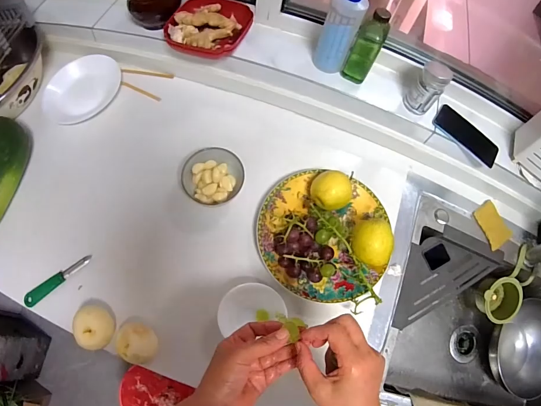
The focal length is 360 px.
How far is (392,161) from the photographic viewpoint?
77.1 cm

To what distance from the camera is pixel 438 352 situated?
845mm

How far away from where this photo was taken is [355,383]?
331 mm

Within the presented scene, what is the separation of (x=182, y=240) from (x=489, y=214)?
2.275 ft

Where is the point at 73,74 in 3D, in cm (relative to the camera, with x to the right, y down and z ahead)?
(-47.4, -32.0, 73.3)

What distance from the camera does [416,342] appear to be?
2.792ft

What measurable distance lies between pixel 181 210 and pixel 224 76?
0.305 metres

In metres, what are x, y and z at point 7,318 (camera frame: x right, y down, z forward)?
(-1.102, 0.435, 1.136)

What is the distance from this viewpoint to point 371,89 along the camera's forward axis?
71.4 centimetres

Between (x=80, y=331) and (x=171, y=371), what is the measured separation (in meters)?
0.172

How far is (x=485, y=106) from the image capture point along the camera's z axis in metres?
0.726

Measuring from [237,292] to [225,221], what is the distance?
0.463 ft

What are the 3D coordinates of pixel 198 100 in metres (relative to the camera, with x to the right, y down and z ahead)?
(-0.169, -0.241, 0.809)

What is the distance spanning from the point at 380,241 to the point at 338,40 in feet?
1.235

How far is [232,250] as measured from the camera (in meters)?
0.647

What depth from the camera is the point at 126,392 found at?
105.8 centimetres

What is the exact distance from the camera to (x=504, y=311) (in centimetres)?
77.5
